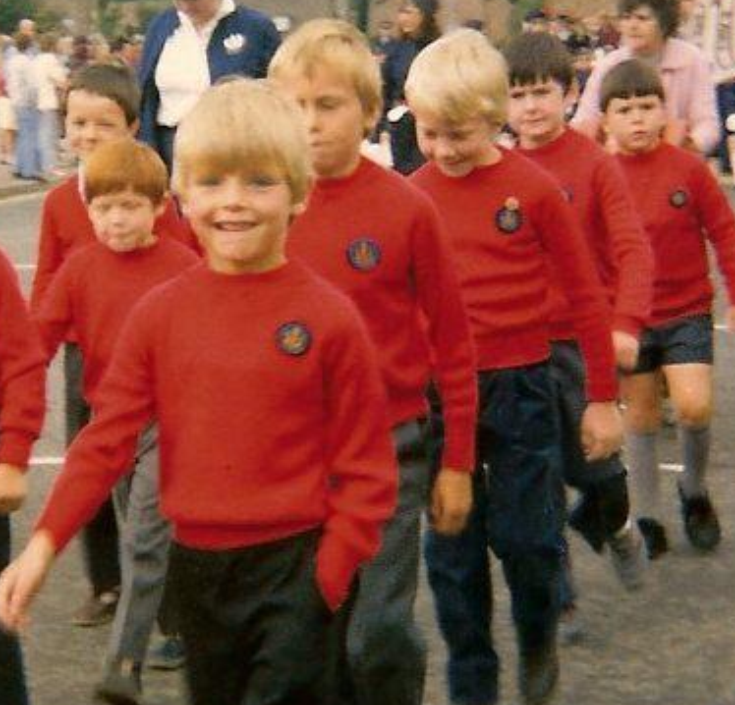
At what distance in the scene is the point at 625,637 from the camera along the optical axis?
215 inches

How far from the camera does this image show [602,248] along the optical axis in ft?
18.2

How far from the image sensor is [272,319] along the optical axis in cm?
297

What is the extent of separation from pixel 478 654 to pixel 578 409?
32.9 inches

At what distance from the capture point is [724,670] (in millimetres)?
5115

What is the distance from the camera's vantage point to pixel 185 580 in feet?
9.91

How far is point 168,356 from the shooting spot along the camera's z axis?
298 cm

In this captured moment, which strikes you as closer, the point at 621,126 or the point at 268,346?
the point at 268,346

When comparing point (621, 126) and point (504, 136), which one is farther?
point (504, 136)

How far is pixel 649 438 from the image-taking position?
6.37m

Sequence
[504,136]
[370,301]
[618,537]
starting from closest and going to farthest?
[370,301], [618,537], [504,136]

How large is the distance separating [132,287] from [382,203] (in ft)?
4.62

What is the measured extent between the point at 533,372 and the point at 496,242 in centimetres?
33

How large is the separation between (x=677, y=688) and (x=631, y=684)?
0.12 metres

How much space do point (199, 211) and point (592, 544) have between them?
124 inches

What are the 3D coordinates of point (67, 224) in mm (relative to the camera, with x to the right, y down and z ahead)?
(-865, -368, 5510)

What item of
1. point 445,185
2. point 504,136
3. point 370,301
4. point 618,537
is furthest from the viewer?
point 504,136

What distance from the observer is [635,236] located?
17.5ft

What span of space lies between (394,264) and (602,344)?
0.97m

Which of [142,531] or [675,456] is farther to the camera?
[675,456]

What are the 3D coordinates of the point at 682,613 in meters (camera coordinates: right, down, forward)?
(0.94, 0.78, 5.66)

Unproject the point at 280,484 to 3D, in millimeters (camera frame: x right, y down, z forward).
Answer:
(-136, 205, 2963)

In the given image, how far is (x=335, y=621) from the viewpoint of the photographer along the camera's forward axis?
304 cm
